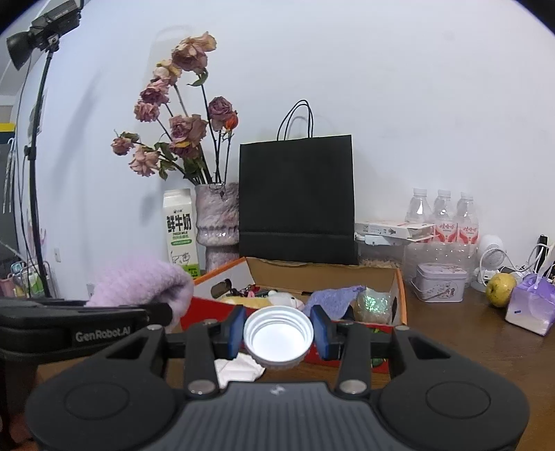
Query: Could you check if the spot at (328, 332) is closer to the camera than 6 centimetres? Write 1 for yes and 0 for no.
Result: 0
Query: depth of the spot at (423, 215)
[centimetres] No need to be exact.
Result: 52 centimetres from the camera.
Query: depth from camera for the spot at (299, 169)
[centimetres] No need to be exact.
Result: Maybe 51 centimetres.
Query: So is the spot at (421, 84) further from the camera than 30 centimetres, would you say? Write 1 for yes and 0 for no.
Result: 1
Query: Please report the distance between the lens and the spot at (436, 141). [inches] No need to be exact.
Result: The spot at (436, 141) sits about 19 inches away.
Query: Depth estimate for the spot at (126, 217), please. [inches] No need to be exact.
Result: Depth: 33 inches.
